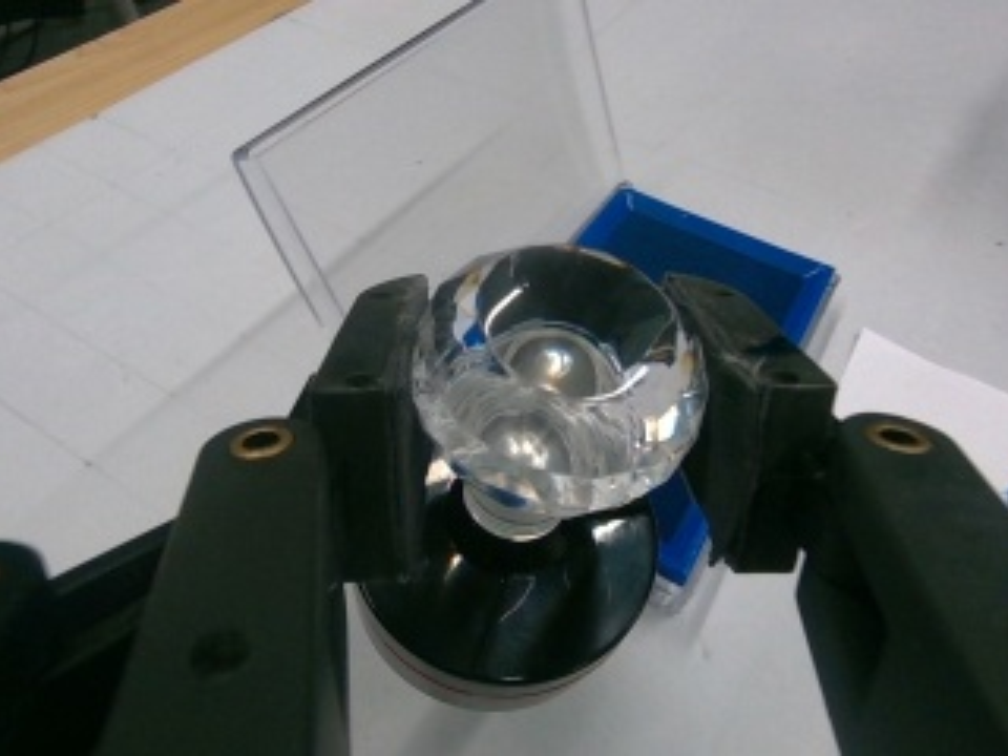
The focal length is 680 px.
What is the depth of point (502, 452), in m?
0.089
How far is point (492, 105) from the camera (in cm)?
20.6
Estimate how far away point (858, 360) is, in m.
0.229
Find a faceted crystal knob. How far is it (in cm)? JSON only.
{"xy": [559, 370], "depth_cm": 9.6}
